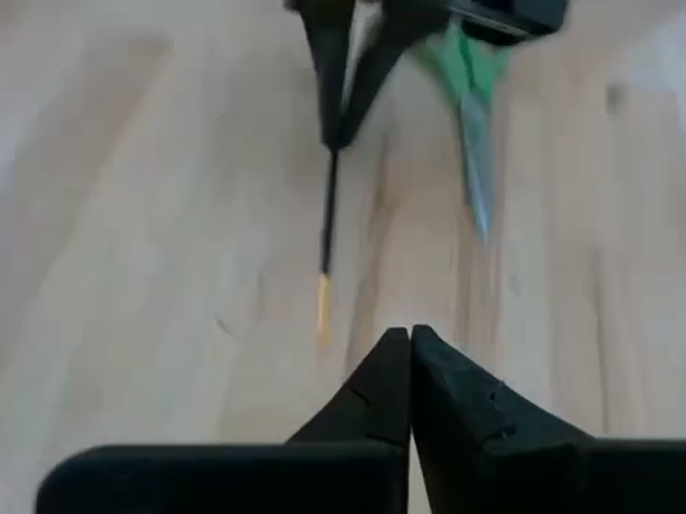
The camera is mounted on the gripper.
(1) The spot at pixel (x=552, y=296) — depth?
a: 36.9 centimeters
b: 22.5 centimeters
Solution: b: 22.5 centimeters
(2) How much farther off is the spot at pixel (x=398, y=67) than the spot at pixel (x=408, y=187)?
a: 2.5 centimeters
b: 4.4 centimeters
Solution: b: 4.4 centimeters
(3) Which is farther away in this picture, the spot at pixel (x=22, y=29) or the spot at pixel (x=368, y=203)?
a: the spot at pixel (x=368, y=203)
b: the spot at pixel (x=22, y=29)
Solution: b: the spot at pixel (x=22, y=29)
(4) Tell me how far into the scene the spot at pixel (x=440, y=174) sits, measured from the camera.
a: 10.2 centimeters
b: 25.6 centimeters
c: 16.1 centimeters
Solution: b: 25.6 centimeters
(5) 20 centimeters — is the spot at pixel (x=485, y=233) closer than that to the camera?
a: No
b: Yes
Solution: a: No
